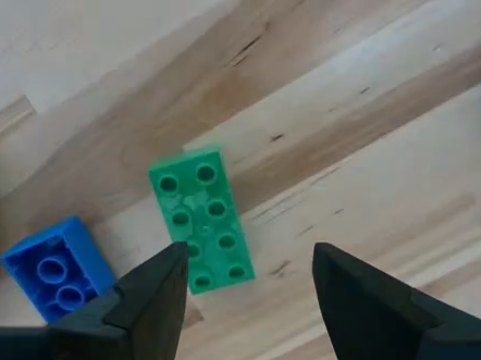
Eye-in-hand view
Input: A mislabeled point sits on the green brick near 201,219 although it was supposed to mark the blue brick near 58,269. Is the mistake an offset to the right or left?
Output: right
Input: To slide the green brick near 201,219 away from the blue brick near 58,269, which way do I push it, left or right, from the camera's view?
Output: right
